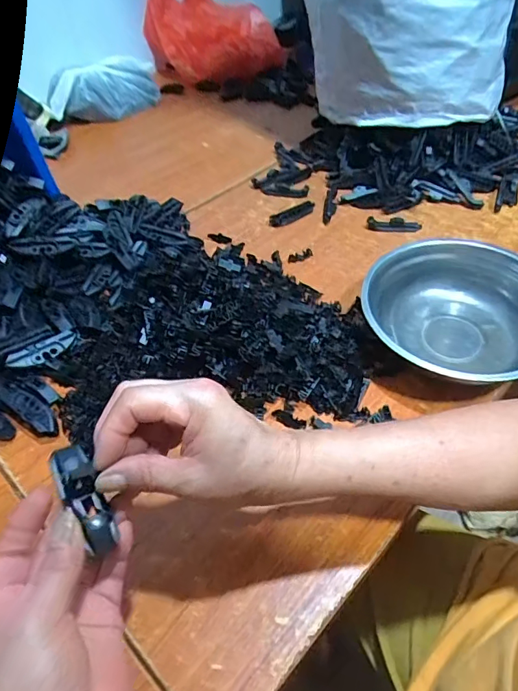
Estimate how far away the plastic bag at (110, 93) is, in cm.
93.1
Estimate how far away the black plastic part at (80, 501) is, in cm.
28.9
